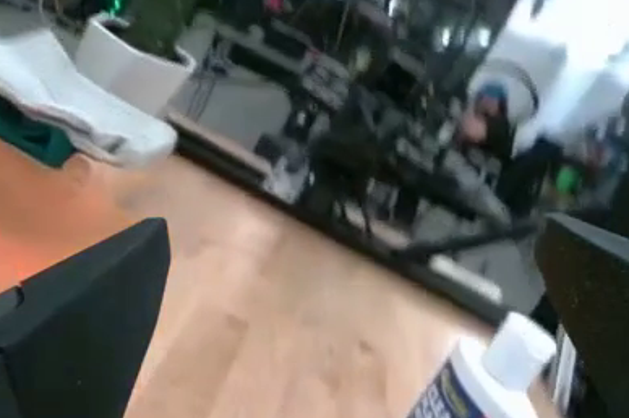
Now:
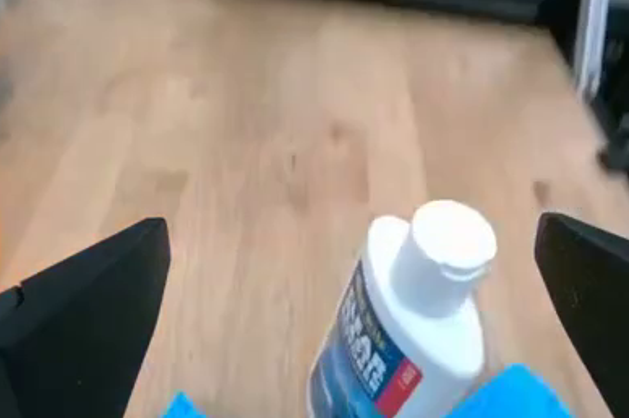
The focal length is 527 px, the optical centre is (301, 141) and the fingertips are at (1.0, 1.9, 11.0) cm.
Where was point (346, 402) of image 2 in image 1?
out of view
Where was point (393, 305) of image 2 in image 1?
[481, 378]
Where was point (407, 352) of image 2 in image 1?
[488, 413]
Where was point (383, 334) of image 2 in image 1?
[467, 403]
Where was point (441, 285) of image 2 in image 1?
[525, 362]
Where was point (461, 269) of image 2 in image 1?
[539, 350]
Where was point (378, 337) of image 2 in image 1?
[461, 407]
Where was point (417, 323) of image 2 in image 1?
[498, 392]
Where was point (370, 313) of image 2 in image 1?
[457, 392]
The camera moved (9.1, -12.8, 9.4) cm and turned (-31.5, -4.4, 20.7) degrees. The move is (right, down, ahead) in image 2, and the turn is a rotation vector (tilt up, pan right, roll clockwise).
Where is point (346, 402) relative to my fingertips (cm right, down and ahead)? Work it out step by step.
Same point in image 1: out of view, so can't triangulate
Estimated depth ~ 21.4 cm
Right of the camera = (x - centre x) * depth / focal length = (346 - 301) * 21.4 / 527 = 1.8 cm
Down from the camera = (y - centre y) * depth / focal length = (402 - 141) * 21.4 / 527 = 10.6 cm
From the fingertips = (right, down, depth) - fingertips = (1.8, 10.6, 21.4) - (1.0, 1.9, 11.0) = (0.8, 8.7, 10.4) cm
Is that point where the fingertips would close? no
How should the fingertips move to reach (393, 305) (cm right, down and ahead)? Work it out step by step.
Same point in image 1: (481, 378)
Lens distortion: small
With the camera's turn undone = (481, 378) rotated by (31.5, 4.4, -20.7) degrees = (536, -2)
Disparity in y = -2 - 305 = -307 px
Pixels from centre = -2 - 141 = -143 px
Depth = (focal length * move down - pixels from centre * move ahead) / disparity = (527 * (-12.8) - (-143) * 9.4) / (-307) = (-6745.6 - (-1344.2)) / (-307) = -5401.4 / (-307) = 17.6 cm
Right of the camera = (x - centre x) * depth / focal length = (393 - 301) * 17.6 / 527 = 3.1 cm
Down from the camera = (y - centre y) * depth / focal length = (305 - 141) * 17.6 / 527 = 5.5 cm
From the fingertips = (right, down, depth) - fingertips = (3.1, 5.5, 17.6) - (1.0, 1.9, 11.0) = (2.1, 3.6, 6.6) cm
Is that point where the fingertips would close? no
